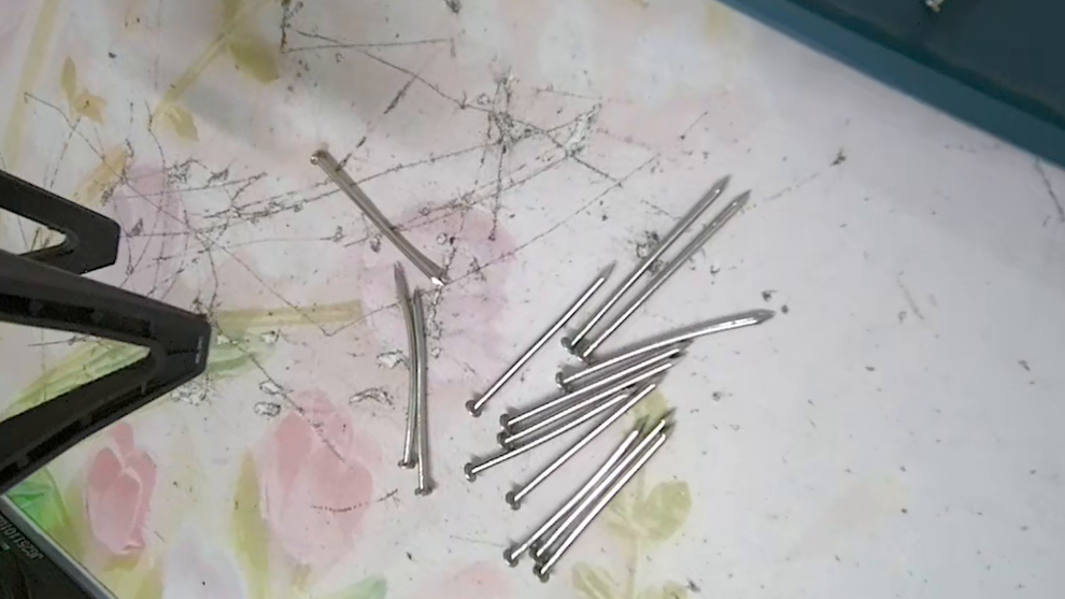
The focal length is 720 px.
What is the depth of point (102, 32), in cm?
34.4
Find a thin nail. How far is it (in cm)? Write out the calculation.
Position in the image: (330, 166)
Edges: (315, 152), (443, 283)
Size in pixels = √((443 - 315)² + (283 - 152)²) = 183 px
Actual size ≈ 7.5 cm
Depth = focal length × actual size / size in pixels = 720 × 7.5 / 183 = 29.5 cm
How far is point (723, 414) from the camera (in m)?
0.233
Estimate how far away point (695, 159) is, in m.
0.230
